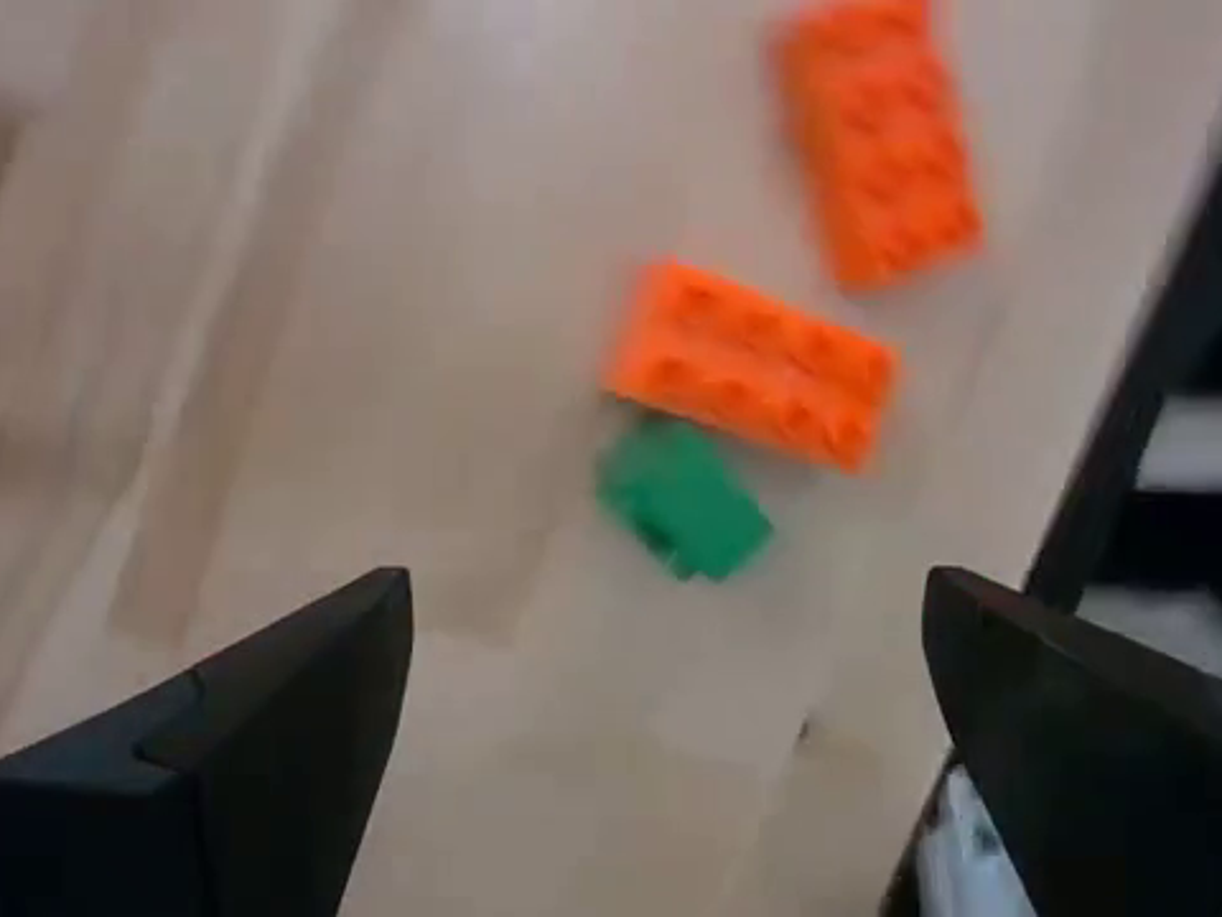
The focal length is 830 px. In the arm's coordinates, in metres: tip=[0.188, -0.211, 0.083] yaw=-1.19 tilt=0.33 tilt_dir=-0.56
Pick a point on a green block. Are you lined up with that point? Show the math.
Green block: pixel (673, 487)
Going straight down, the gripper lands at: (538, 486)
Error right in the image ≈ 0.026 m
Error up in the image ≈ 0.003 m
Image right, in the arm's axes = (cos(yaw), sin(yaw)) = (cos(-1.19), sin(-1.19)) = (0.372, -0.928)
Image up, in the arm's axes = (-sin(yaw), cos(yaw)) = (0.928, 0.372)
Move = error right * image right + error up * image up = 0.026 * (0.372, -0.928) + 0.003 * (0.928, 0.372) = (0.012, -0.023) m
Goal = tip + move = (0.188, -0.211) + (0.012, -0.023) = (0.200, -0.234) m
Length of the move = sqrt(0.012^2 + (-0.023)^2) = 0.026 m
Lined up (within 0.02 m)? 0.026 >= 0.02, so no
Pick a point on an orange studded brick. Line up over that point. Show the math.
Orange studded brick: pixel (729, 357)
Going straight down, the gripper lands at: (538, 486)
Error right in the image ≈ 0.037 m
Error up in the image ≈ 0.031 m
Image right, in the arm's axes = (cos(yaw), sin(yaw)) = (cos(-1.19), sin(-1.19)) = (0.372, -0.928)
Image up, in the arm's axes = (-sin(yaw), cos(yaw)) = (0.928, 0.372)
Move = error right * image right + error up * image up = 0.037 * (0.372, -0.928) + 0.031 * (0.928, 0.372) = (0.043, -0.023) m
Goal = tip + move = (0.188, -0.211) + (0.043, -0.023) = (0.231, -0.234) m
Length of the move = sqrt(0.043^2 + (-0.023)^2) = 0.049 m
Lined up before the move (within 0.02 m)? 0.049 >= 0.02, so no
